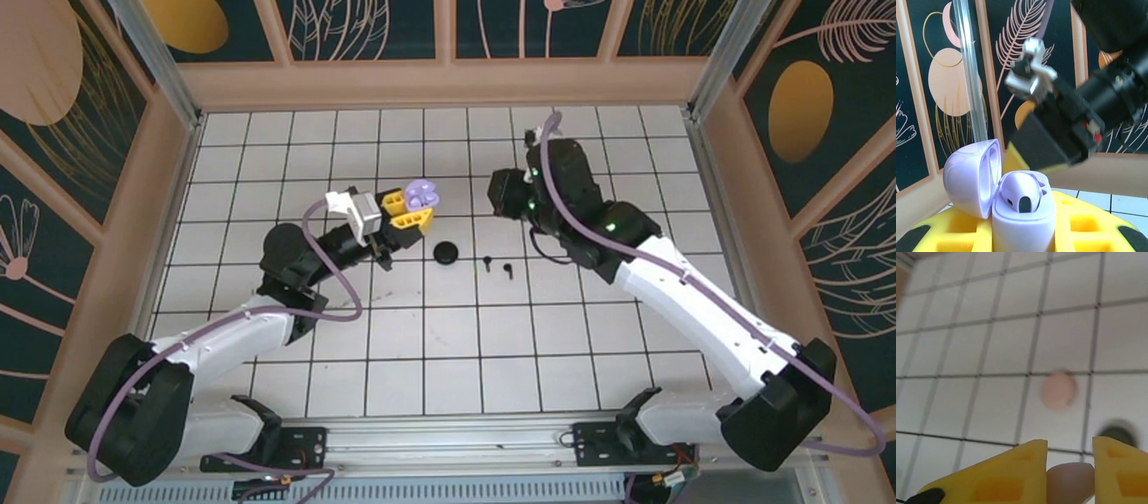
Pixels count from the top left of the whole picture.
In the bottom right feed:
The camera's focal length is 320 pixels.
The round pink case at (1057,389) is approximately 1.9 inches in width.
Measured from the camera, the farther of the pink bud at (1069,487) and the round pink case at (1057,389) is the round pink case.
